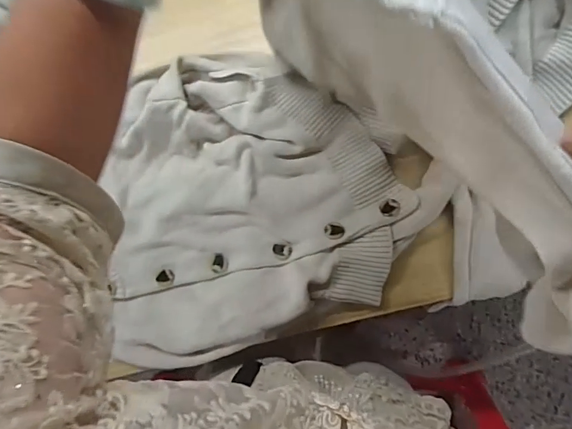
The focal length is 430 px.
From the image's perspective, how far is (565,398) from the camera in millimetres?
1247

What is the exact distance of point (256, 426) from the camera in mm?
281

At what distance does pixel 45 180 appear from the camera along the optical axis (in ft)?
0.767

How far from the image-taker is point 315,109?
600 mm

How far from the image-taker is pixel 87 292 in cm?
24.2

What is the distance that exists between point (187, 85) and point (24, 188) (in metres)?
0.418

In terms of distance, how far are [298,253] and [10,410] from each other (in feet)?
1.470

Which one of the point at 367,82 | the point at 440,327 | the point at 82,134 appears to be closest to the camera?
the point at 82,134

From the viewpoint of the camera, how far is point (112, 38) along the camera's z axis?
9.72 inches

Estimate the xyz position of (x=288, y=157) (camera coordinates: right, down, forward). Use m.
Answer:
(0.002, -0.078, 0.592)

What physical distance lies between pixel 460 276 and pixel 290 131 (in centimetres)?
29.7

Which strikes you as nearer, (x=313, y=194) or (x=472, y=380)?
(x=313, y=194)

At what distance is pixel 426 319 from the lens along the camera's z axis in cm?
129.5

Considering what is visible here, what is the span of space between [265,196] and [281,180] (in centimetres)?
3.1

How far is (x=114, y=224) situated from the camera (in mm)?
305

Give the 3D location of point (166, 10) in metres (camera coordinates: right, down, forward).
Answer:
(-0.187, -0.319, 0.662)

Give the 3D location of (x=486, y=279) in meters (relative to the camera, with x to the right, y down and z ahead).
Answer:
(0.259, 0.083, 0.580)

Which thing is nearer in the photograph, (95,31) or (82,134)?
(95,31)

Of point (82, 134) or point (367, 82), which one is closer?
point (82, 134)

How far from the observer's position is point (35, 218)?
22.4cm

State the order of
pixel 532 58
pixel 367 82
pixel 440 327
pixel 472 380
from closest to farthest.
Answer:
pixel 367 82 < pixel 532 58 < pixel 472 380 < pixel 440 327

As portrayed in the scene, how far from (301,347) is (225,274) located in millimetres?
589

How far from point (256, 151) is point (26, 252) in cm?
39.7
